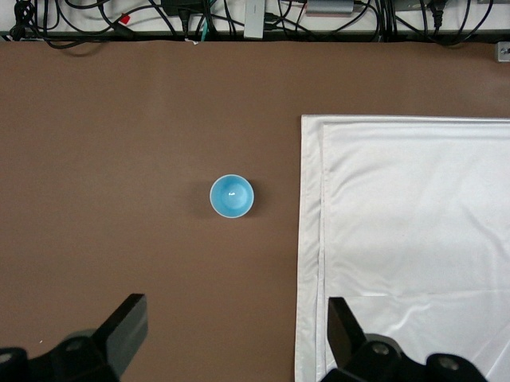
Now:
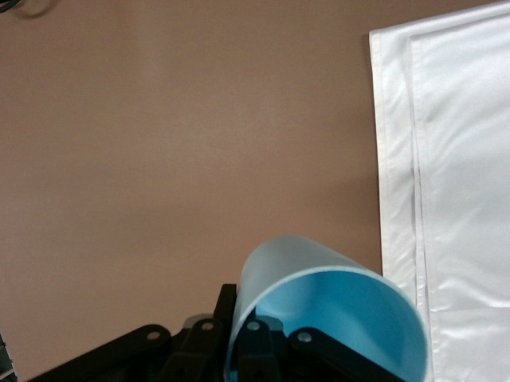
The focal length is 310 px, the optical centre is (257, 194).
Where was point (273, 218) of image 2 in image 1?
[227, 222]
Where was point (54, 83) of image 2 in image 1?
[77, 102]
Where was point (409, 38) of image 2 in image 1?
[322, 122]
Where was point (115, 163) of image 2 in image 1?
[112, 167]
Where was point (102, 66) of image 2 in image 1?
[121, 98]
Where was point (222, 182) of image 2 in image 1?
[194, 192]
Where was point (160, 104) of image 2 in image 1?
[159, 132]
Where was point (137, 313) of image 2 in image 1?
[97, 295]
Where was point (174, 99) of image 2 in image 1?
[171, 130]
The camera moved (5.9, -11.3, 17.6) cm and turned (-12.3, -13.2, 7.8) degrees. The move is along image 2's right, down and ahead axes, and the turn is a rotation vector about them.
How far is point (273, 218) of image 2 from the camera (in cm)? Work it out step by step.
Match in image 1: (227, 222)
Lens distortion: small
Corrected for the turn = (227, 222) rotated by (12.3, 13.2, -7.8) degrees = (298, 154)
Shift in y = 154 - 218 = -64 px
Pixels from centre = 154 - 194 = -40 px
Depth = (focal length · move down - pixels from centre · move ahead) / shift = (310 · (-11.3) - (-40) · 17.6) / (-64) = (-3503 - (-704)) / (-64) = -2799 / (-64) = 43.7 cm
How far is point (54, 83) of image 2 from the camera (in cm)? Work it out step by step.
Match in image 1: (77, 102)
Lens distortion: small
Corrected for the turn = (77, 102) rotated by (12.3, 13.2, -7.8) degrees = (138, 59)
Shift in x = 138 - 54 = 84 px
Pixels from centre = 138 - 257 = -119 px
Depth = (focal length · move right - pixels from centre · move ahead) / shift = (310 · 5.9 - (-119) · 17.6) / 84 = (1829 - (-2094.4)) / 84 = 3923.4 / 84 = 46.7 cm
